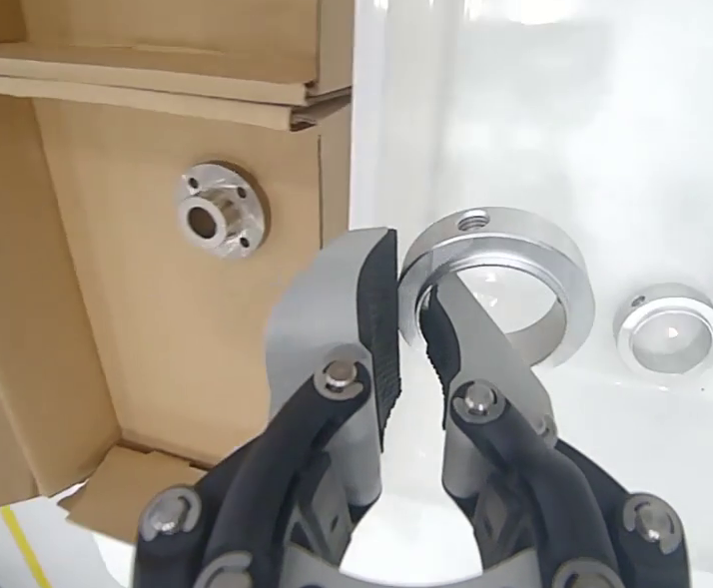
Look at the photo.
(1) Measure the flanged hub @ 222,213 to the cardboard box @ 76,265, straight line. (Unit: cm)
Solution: 15.4
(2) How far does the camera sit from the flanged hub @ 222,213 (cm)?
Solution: 25.6
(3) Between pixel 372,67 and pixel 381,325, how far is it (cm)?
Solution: 14.3
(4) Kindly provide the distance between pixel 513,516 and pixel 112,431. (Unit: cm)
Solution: 41.4
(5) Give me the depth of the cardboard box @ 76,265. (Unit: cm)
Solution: 34.6
